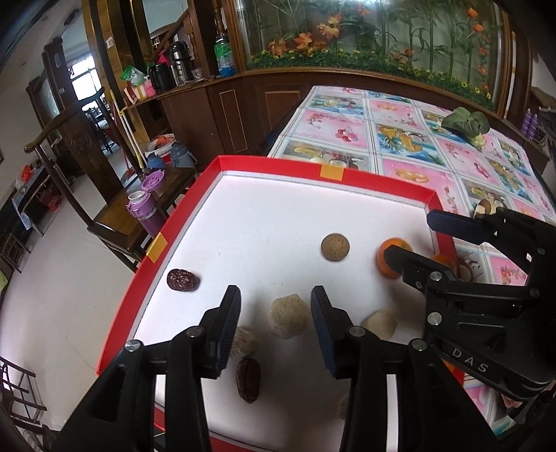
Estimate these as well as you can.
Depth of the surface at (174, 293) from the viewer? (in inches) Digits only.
6.4
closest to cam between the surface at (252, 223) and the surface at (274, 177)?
surface at (252, 223)
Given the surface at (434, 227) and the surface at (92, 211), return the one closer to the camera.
surface at (434, 227)
